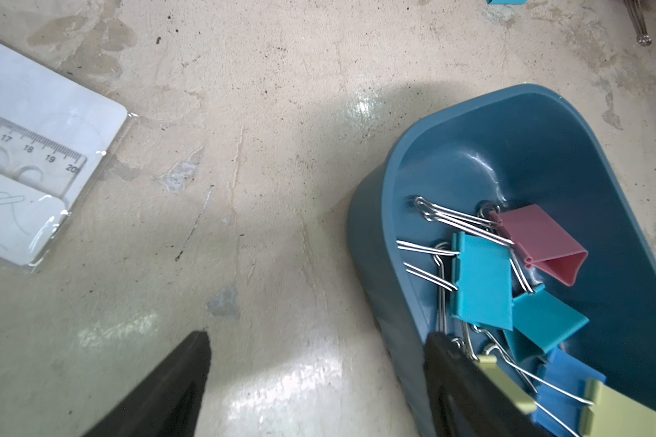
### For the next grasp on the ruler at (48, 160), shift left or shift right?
left

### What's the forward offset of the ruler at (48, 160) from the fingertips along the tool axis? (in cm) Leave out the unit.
5.7

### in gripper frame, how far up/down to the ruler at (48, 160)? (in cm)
4.2 up

